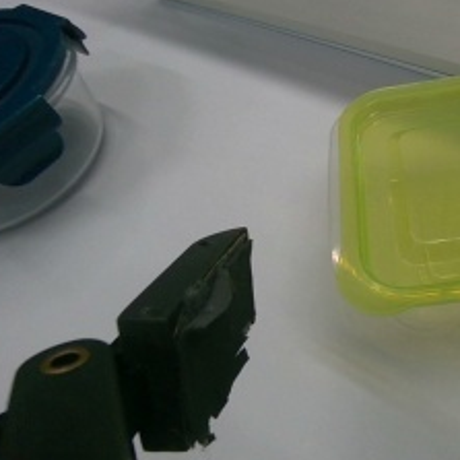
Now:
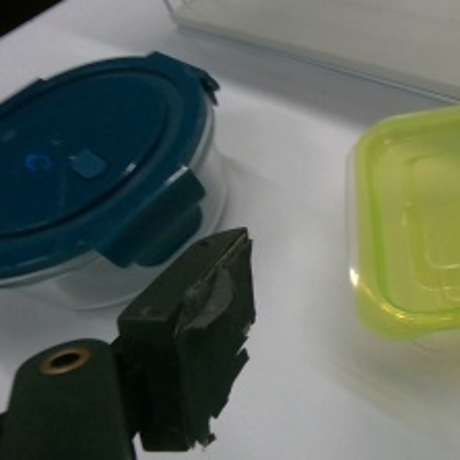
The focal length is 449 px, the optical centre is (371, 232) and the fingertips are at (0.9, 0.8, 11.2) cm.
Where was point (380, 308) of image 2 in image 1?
[362, 284]
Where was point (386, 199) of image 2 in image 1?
[371, 174]
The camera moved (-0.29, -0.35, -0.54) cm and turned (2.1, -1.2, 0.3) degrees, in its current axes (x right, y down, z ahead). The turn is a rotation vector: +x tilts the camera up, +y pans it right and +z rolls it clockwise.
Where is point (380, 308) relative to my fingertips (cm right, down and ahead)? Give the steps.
In image 1: (362, 284)
Lens distortion: small
Without the rotation = (362, 284) rotated by (-2.1, 1.2, -0.3) degrees = (372, 301)
Shift in x = 372 - 380 = -8 px, too small to triangulate
Depth by eye: about 15.6 cm
Right of the camera = (x - centre x) * depth / focal length = (380 - 371) * 15.6 / 449 = 0.3 cm
Down from the camera = (y - centre y) * depth / focal length = (308 - 232) * 15.6 / 449 = 2.6 cm
Offset = (right, down, depth) - fingertips = (0.3, 2.6, 15.6) - (0.9, 0.8, 11.2) = (-0.6, 1.8, 4.4) cm
Is that point where the fingertips would close? no
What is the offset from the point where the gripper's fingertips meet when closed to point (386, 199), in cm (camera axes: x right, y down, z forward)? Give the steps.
In image 1: (371, 174)
Lens distortion: small
Without the rotation = (371, 174) rotated by (-2.1, 1.2, -0.3) degrees = (380, 191)
Shift in y = 191 - 199 = -8 px, too small to triangulate
Depth by eye: about 19.3 cm
Right of the camera = (x - centre x) * depth / focal length = (386 - 371) * 19.3 / 449 = 0.6 cm
Down from the camera = (y - centre y) * depth / focal length = (199 - 232) * 19.3 / 449 = -1.4 cm
Offset = (right, down, depth) - fingertips = (0.6, -1.4, 19.3) - (0.9, 0.8, 11.2) = (-0.3, -2.2, 8.1) cm
Is that point where the fingertips would close? no
